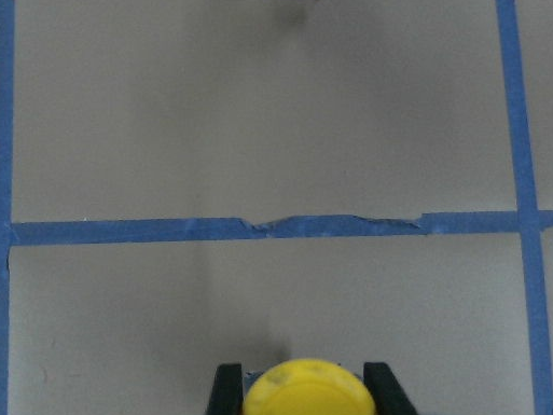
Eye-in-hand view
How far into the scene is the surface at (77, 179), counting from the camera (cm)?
Somewhere near 21.8 cm.
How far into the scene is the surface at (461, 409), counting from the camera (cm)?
Somewhere near 22.3 cm.
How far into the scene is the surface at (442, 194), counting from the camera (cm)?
Somewhere near 23.4 cm.
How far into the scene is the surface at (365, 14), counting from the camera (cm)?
Somewhere near 24.0 cm.
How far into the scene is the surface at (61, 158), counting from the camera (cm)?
Somewhere near 21.8 cm.
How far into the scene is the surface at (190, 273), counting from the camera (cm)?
Somewhere near 21.8 cm.
